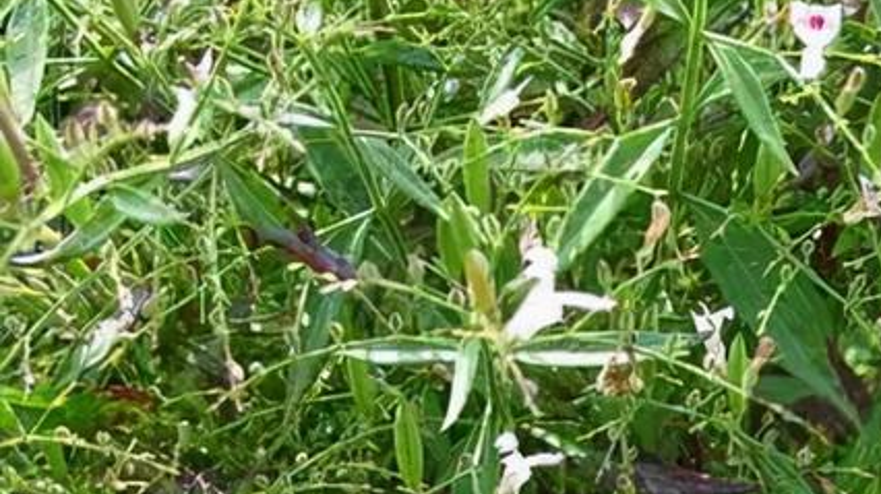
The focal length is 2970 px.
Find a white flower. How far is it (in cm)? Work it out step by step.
Pixel: (547, 296)
Endpoints: (505, 331), (559, 290)
Size in pixels = sqrt((559 - 505)^2 + (331 - 290)^2) = 68 px
Physical size: about 1.1 cm
Distance from the camera = focal length * physical size / size in pixels = 2970 * 1.1 / 68 = 48.0 cm
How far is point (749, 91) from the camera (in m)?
0.516
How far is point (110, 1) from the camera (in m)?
0.516
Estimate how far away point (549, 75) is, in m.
0.611
